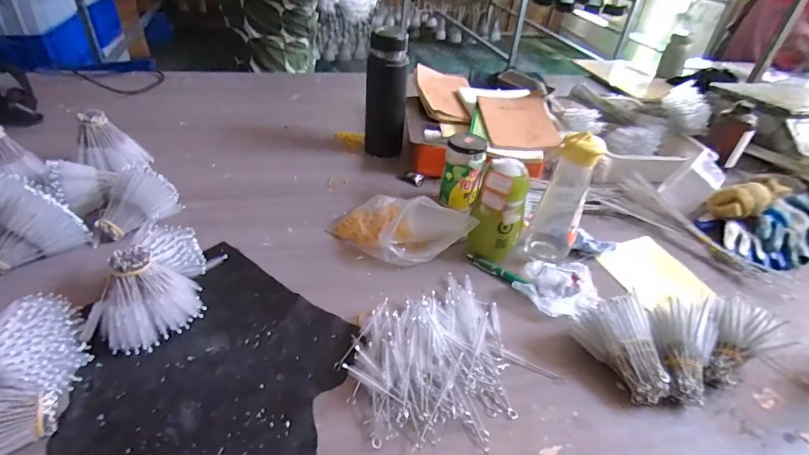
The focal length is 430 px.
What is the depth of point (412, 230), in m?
0.627
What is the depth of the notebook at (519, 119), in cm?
85.7
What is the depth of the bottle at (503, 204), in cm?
61.6
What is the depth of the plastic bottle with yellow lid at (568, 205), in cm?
62.8
